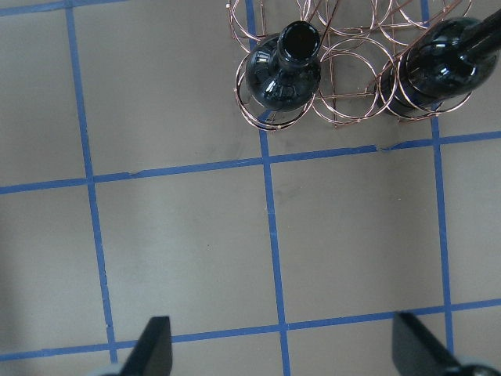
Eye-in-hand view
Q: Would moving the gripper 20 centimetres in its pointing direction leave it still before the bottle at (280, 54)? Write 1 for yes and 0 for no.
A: 0
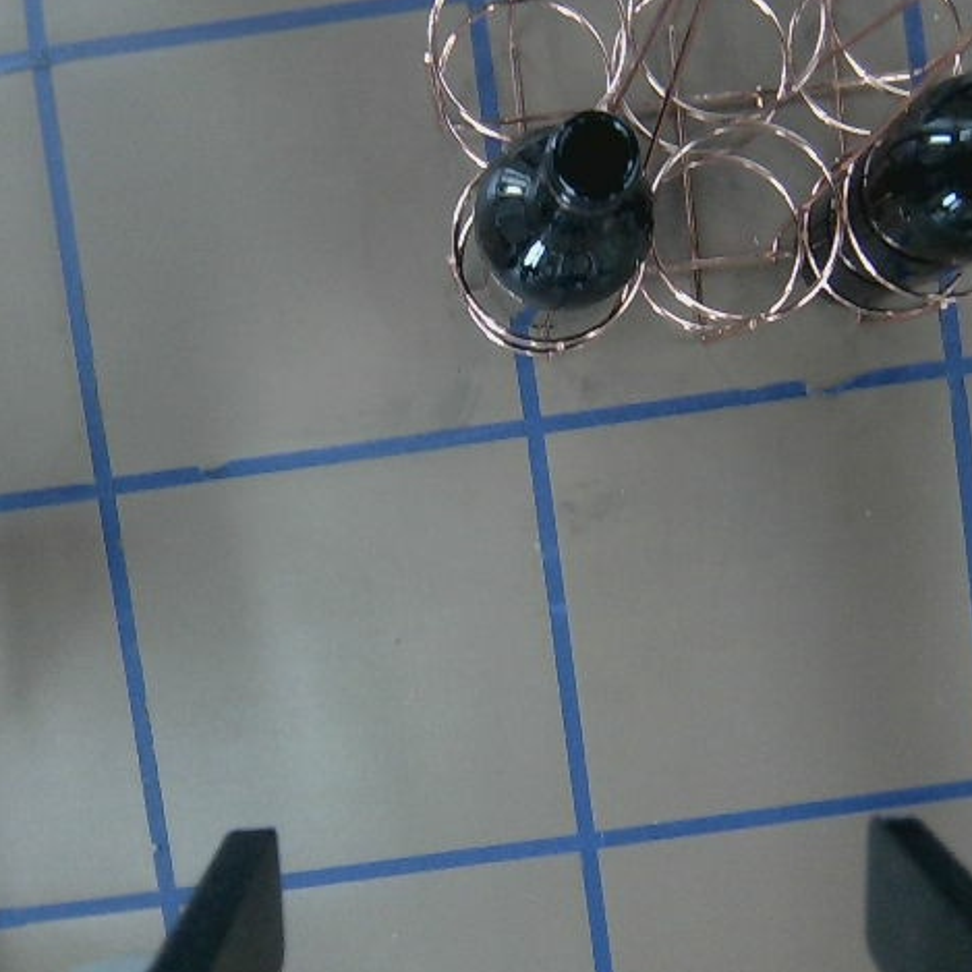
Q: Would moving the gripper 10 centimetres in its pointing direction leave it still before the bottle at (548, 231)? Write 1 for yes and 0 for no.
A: 1
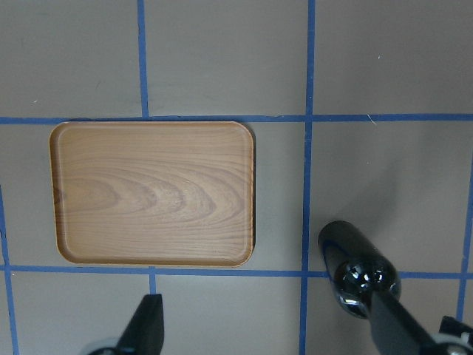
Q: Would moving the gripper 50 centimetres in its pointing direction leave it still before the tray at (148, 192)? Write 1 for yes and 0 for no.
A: 0
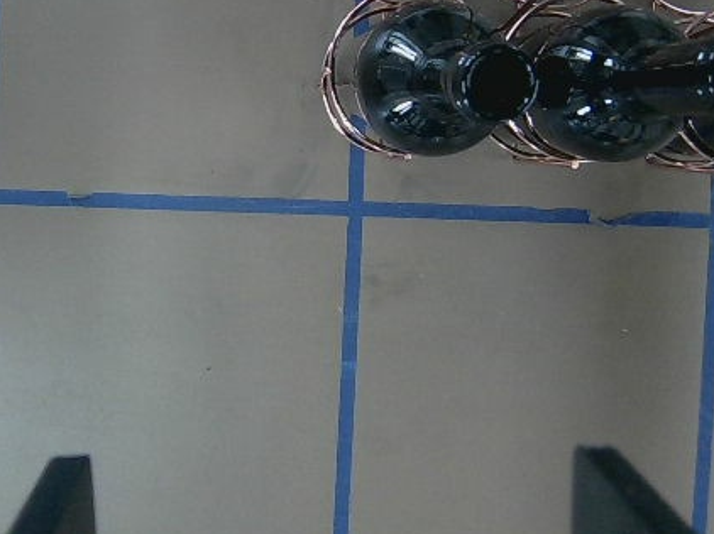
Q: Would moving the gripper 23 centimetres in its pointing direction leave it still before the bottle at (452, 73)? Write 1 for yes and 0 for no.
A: 0
